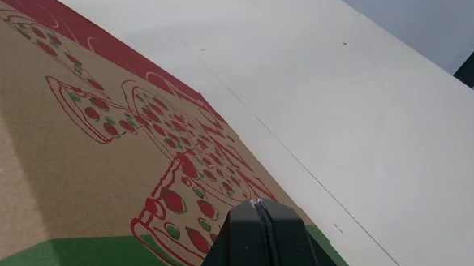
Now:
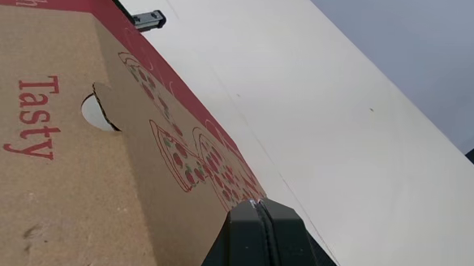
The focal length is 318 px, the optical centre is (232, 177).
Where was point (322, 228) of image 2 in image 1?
[306, 161]
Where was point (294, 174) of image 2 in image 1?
[268, 114]
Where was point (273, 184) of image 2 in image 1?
[246, 126]
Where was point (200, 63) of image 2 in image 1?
[153, 22]
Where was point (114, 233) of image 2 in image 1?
moved
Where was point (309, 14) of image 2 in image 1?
out of view
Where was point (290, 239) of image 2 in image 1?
on the gripper
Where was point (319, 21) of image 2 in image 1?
out of view
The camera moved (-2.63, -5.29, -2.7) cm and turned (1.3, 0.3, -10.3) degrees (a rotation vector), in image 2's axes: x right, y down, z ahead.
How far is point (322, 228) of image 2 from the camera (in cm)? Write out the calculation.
Same point in image 1: (306, 161)
Lens distortion: small
With the camera's turn undone = (306, 161) rotated by (-1.3, -0.3, 10.3) degrees = (305, 182)
Shift in y = 182 − 228 = -46 px
Pixels from centre = 182 − 177 = 5 px
Depth = (focal length × move down − pixels from centre × move ahead) ÷ shift = (318 × (-5.29) − 5 × (-2.7)) ÷ (-46) = (-1682.22 − (-13.5)) ÷ (-46) = -1668.72 ÷ (-46) = 36.3 cm
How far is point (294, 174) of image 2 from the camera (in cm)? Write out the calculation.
Same point in image 1: (268, 114)
Lens distortion: small
With the camera's turn undone = (268, 114) rotated by (-1.3, -0.3, 10.3) degrees = (276, 129)
Shift in y = 129 − 174 = -45 px
Pixels from centre = 129 − 177 = -48 px
Depth = (focal length × move down − pixels from centre × move ahead) ÷ shift = (318 × (-5.29) − (-48) × (-2.7)) ÷ (-45) = (-1682.22 − 129.6) ÷ (-45) = -1811.82 ÷ (-45) = 40.3 cm
